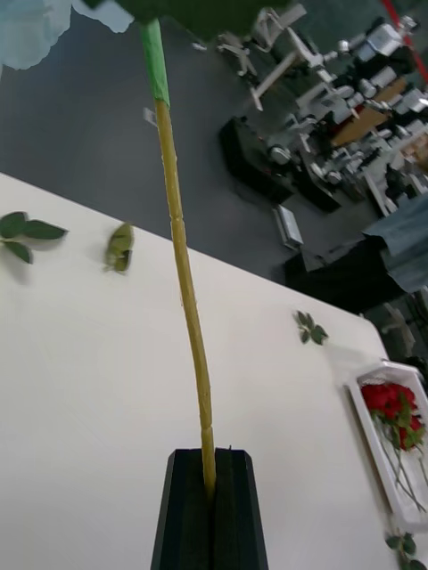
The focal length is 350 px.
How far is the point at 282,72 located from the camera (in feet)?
14.15

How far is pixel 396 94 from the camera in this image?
390.2 cm

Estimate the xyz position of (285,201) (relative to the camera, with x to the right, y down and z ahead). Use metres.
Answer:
(0.730, -0.830, 3.466)

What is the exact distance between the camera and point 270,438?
2.110ft

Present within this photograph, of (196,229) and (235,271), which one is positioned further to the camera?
(196,229)

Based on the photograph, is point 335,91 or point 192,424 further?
point 335,91

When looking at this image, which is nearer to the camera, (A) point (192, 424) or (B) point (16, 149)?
(A) point (192, 424)

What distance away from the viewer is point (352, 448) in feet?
2.68

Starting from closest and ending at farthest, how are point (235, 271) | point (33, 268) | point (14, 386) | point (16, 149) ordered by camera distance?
point (14, 386)
point (33, 268)
point (235, 271)
point (16, 149)

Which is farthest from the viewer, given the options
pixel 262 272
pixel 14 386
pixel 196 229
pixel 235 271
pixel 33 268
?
pixel 262 272

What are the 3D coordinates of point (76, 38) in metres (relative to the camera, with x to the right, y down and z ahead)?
(-0.887, -1.616, 2.260)

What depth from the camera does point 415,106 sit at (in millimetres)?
3711

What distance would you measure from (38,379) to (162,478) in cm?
20.9

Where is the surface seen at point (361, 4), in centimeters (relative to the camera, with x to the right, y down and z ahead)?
(179.7, -339.2, 416.1)

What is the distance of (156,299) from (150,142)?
1927 millimetres

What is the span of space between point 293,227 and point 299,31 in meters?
3.08

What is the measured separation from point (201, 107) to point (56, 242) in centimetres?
305.0

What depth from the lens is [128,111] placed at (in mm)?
2267

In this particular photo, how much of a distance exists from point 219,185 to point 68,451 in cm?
245.3

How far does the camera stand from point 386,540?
0.74 metres

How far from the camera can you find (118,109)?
2.20 metres

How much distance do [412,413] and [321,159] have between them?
4720 millimetres

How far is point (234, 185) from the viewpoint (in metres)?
2.83
